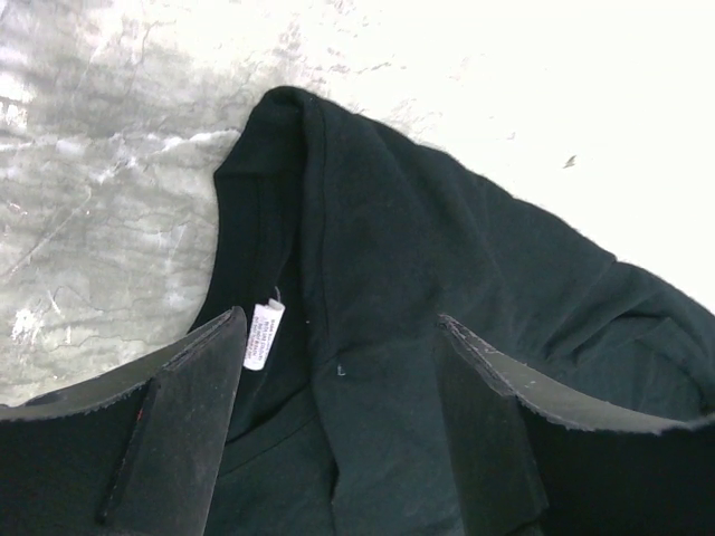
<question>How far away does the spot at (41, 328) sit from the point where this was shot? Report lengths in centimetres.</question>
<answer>17.0 cm</answer>
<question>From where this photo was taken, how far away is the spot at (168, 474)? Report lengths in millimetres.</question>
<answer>91 mm</answer>
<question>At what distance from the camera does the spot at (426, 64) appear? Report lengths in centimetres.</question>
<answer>22.5 cm</answer>
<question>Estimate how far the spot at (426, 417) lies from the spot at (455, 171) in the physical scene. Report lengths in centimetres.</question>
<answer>16.1 cm</answer>
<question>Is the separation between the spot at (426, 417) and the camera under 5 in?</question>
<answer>no</answer>
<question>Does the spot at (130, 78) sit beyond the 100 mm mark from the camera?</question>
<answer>yes</answer>
